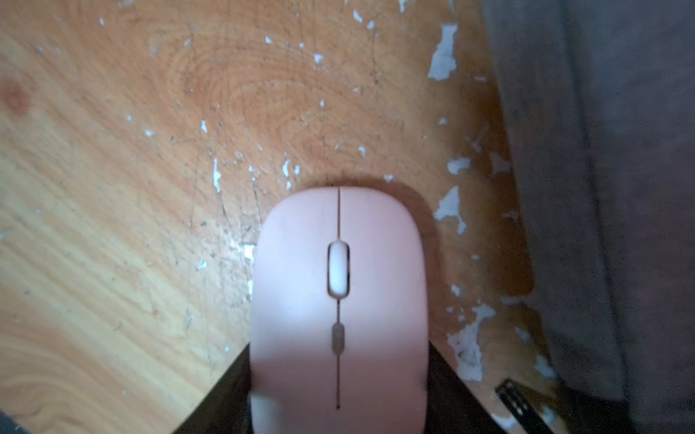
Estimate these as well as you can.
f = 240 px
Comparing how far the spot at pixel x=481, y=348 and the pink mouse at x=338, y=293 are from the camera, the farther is the spot at pixel x=481, y=348.
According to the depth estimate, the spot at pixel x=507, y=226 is 96 millimetres from the camera.
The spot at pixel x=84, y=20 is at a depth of 96 millimetres.
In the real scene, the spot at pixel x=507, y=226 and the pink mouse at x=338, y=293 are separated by 72 millimetres, point to point.
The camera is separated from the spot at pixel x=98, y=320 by 104 millimetres.
